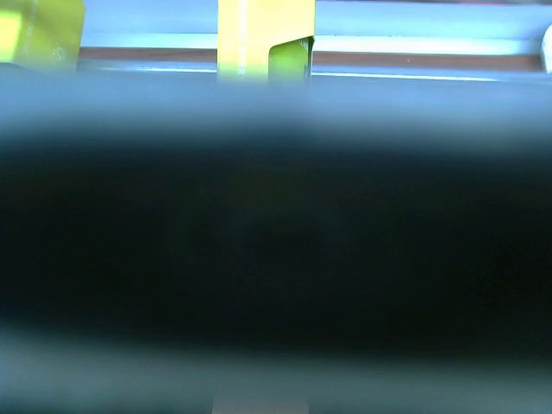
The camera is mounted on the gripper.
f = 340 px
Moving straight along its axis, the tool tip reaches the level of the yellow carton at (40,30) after 4 inches.
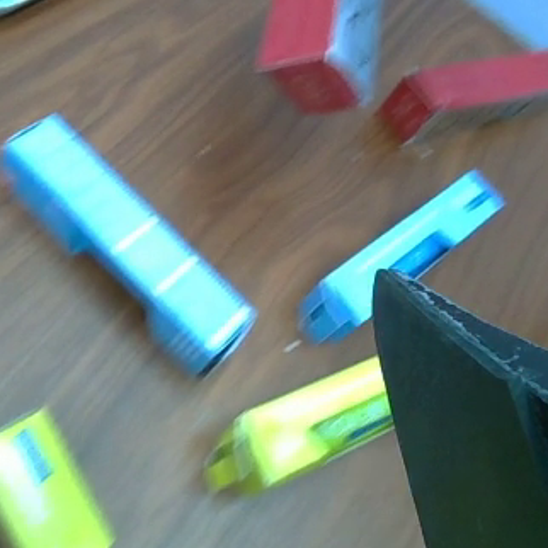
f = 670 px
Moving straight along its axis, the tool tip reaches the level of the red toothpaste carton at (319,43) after 7 inches.
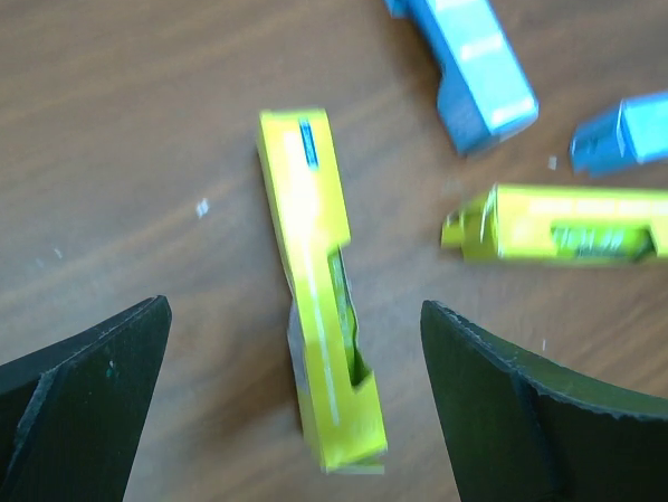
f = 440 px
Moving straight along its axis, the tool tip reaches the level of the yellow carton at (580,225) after 3 inches.
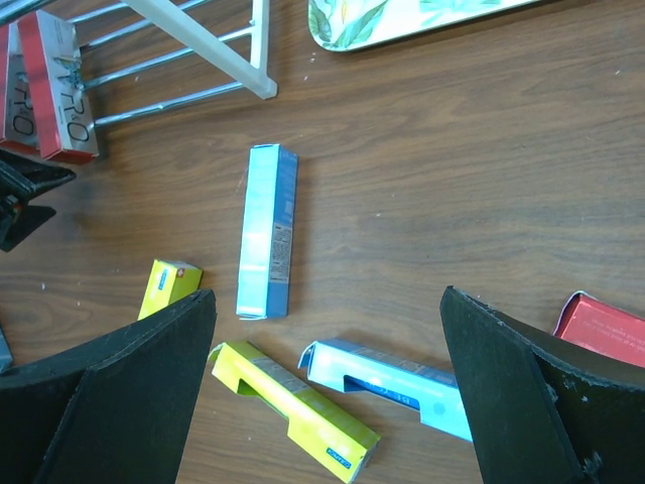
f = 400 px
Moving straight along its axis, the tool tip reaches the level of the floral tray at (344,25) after 13 inches.
